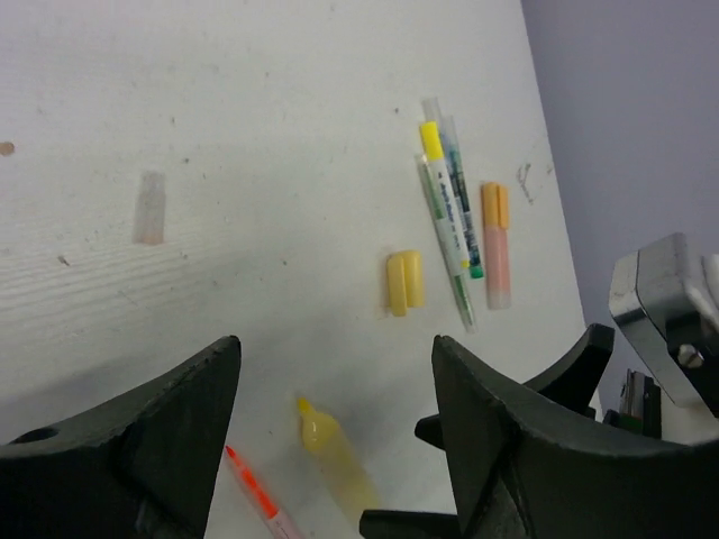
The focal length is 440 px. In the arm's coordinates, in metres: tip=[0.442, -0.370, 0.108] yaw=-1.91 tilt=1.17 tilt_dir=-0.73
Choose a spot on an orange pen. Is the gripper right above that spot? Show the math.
Orange pen: pixel (245, 476)
Spot straight below the gripper: (217, 346)
Error right in the picture ≈ 0.017 m
Error up in the picture ≈ -0.065 m
Picture right, in the arm's axes = (cos(yaw), sin(yaw)) = (cos(-1.91), sin(-1.91)) = (-0.333, -0.943)
Picture up, in the arm's axes = (-sin(yaw), cos(yaw)) = (0.943, -0.333)
Move = error right × picture right + error up × picture up = 0.017 × (-0.333, -0.943) + (-0.065) × (0.943, -0.333) = (-0.067, 0.006) m
New position = tip + move = (0.442, -0.370) + (-0.067, 0.006) = (0.375, -0.364) m
Length of the move = √((-0.067)² + 0.006²) = 0.067 m
Lined up (within 0.02 m)? 0.067 ≥ 0.02, so no
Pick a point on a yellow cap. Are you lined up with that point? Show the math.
Yellow cap: pixel (428, 129)
Spot straight below the gripper: (217, 346)
Error right in the picture ≈ 0.164 m
Error up in the picture ≈ 0.173 m
Picture right, in the arm's axes = (cos(yaw), sin(yaw)) = (cos(-1.91), sin(-1.91)) = (-0.333, -0.943)
Picture up, in the arm's axes = (-sin(yaw), cos(yaw)) = (0.943, -0.333)
Move = error right × picture right + error up × picture up = 0.164 × (-0.333, -0.943) + 0.173 × (0.943, -0.333) = (0.109, -0.212) m
New position = tip + move = (0.442, -0.370) + (0.109, -0.212) = (0.551, -0.582) m
Length of the move = √(0.109² + (-0.212)²) = 0.238 m
Lined up (within 0.02 m)? 0.238 ≥ 0.02, so no
